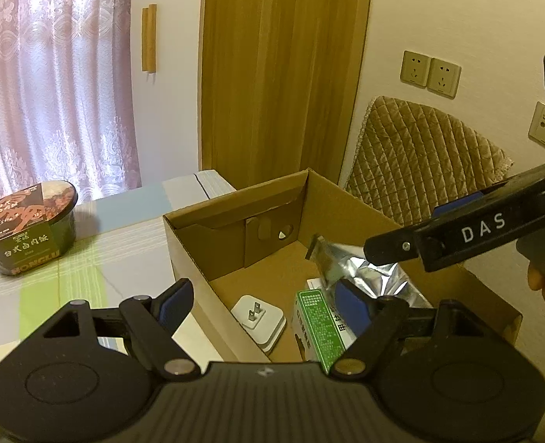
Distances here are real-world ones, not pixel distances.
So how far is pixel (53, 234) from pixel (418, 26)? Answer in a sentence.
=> That's roughly 35.5 inches.
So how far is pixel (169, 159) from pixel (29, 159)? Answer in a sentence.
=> That's roughly 33.1 inches.
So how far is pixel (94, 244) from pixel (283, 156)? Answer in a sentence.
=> That's roughly 20.5 inches.
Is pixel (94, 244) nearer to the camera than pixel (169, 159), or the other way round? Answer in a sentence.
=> It looks like pixel (94, 244) is nearer.
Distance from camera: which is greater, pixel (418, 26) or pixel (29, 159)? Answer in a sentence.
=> Pixel (29, 159) is the more distant one.
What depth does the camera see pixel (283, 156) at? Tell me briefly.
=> Roughly 29.9 inches from the viewpoint.
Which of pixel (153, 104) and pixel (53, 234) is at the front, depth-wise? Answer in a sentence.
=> Pixel (53, 234) is closer.
